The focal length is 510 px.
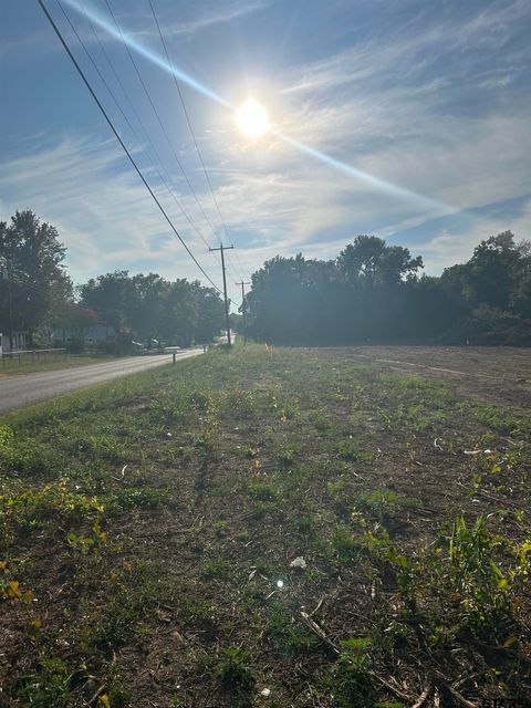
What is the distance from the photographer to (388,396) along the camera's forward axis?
47.1 feet

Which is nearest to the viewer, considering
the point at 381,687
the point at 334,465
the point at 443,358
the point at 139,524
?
the point at 381,687

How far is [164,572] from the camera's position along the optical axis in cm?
442

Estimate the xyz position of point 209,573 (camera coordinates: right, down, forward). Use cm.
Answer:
(-48, 190, 440)

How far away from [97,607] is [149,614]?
1.35ft

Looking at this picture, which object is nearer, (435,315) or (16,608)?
(16,608)

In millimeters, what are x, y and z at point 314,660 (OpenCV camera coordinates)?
(316, 1968, 3264)

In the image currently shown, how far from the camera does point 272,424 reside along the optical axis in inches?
439

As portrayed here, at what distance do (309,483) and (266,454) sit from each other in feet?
6.26

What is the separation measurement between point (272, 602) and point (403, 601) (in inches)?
38.8

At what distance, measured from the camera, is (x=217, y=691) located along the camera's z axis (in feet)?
9.89

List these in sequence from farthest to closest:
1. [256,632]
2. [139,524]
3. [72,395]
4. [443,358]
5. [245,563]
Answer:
1. [443,358]
2. [72,395]
3. [139,524]
4. [245,563]
5. [256,632]

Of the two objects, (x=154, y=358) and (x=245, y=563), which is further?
(x=154, y=358)

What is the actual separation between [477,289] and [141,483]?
7031 centimetres

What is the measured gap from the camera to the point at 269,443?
9.32 meters

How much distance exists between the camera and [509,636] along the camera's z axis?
10.9 ft

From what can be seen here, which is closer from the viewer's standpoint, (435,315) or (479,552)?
(479,552)

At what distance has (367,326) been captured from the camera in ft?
260

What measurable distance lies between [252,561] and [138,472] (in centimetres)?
329

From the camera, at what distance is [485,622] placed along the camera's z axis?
3412mm

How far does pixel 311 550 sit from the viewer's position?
188 inches

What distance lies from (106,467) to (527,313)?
55305 mm

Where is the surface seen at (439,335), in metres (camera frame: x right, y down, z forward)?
(21.63, -2.27, 63.19)
